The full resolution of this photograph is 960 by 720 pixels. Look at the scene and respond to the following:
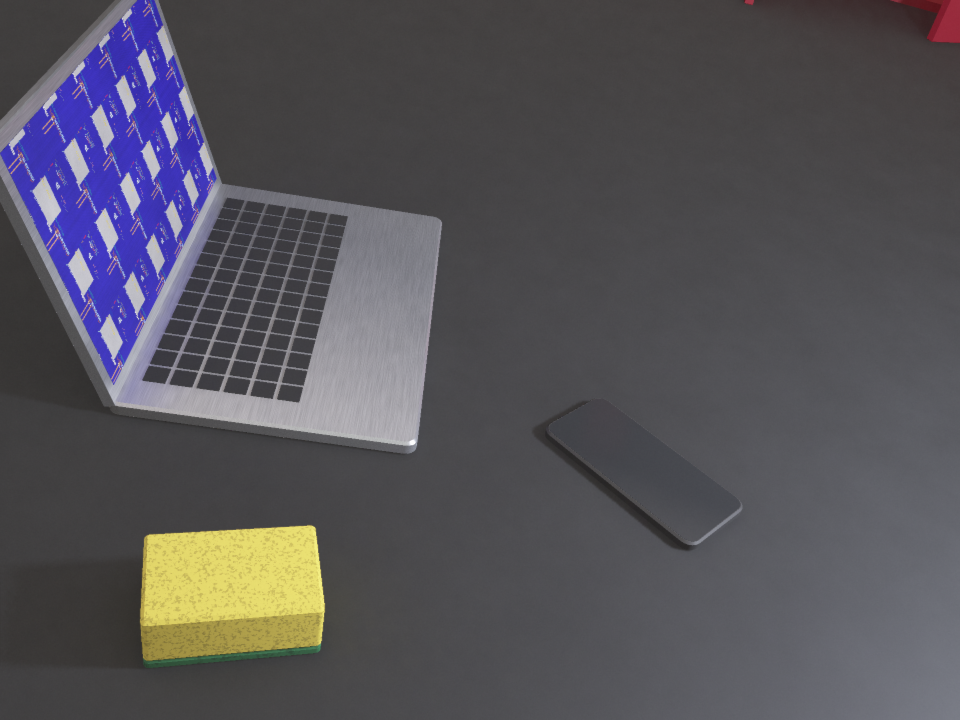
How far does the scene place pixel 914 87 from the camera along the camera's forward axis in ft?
4.880

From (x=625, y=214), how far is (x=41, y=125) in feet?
1.944

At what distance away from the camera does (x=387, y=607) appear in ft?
1.960

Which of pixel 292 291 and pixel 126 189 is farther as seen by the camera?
pixel 292 291

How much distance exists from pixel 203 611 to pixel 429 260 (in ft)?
1.411

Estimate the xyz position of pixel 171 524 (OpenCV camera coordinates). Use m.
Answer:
(-0.193, 0.103, 0.620)

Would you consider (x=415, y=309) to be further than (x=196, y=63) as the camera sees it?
No

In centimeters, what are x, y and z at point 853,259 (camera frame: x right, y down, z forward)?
(39.1, -10.5, 103.5)

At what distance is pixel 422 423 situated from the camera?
730 mm

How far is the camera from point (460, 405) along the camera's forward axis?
0.753 metres

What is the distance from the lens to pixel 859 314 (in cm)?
95.1

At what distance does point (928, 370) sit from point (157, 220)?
68.0cm

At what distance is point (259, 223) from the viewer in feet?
2.896

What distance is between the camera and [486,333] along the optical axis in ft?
2.722

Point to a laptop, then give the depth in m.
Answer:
(209, 259), 0.826 m

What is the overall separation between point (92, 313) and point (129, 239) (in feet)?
0.284

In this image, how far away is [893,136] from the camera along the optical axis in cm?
132.1

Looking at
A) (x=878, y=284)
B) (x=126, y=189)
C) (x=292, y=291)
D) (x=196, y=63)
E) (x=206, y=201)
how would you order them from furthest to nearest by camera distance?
1. (x=196, y=63)
2. (x=878, y=284)
3. (x=206, y=201)
4. (x=292, y=291)
5. (x=126, y=189)
